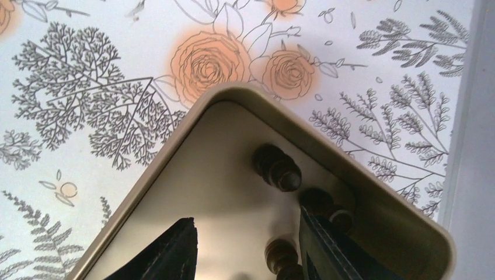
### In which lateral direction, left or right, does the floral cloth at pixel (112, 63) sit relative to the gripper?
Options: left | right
left

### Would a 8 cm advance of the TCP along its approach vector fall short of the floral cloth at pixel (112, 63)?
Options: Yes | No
No

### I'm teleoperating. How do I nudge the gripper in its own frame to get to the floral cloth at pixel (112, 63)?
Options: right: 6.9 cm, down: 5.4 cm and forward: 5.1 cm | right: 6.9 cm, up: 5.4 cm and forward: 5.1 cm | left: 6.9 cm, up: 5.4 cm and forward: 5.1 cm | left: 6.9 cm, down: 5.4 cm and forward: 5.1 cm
left: 6.9 cm, up: 5.4 cm and forward: 5.1 cm

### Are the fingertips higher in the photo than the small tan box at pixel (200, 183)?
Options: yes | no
no

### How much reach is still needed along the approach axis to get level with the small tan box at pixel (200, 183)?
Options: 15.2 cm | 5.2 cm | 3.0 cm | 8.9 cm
3.0 cm

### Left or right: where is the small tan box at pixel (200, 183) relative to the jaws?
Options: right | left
left

